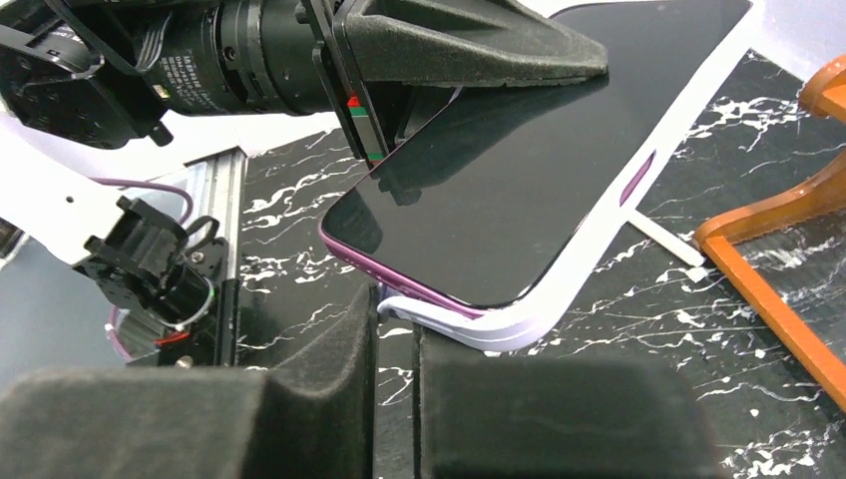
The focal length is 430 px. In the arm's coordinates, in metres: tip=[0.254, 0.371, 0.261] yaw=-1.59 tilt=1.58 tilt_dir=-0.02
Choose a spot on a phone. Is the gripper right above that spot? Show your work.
Phone: pixel (480, 222)
Going straight down, the gripper lands at: (400, 295)
Offset right in the picture ≈ 0.031 m
Offset up in the picture ≈ -0.008 m, after correcting for the viewing angle (in raw pixels, the point is above the landing spot)
Picture right, in the arm's axes = (cos(yaw), sin(yaw)) = (cos(-1.59), sin(-1.59)) = (-0.019, -1.000)
Picture up, in the arm's axes = (-sin(yaw), cos(yaw)) = (1.000, -0.019)
Move = offset right · picture right + offset up · picture up = 0.031 · (-0.019, -1.000) + (-0.008) · (1.000, -0.019) = (-0.009, -0.031) m
Target = tip + move = (0.254, 0.371) + (-0.009, -0.031) = (0.245, 0.340) m
Length of the move = √((-0.009)² + (-0.031)²) = 0.032 m
Lined up (within 0.02 m)? 0.032 ≥ 0.02, so no
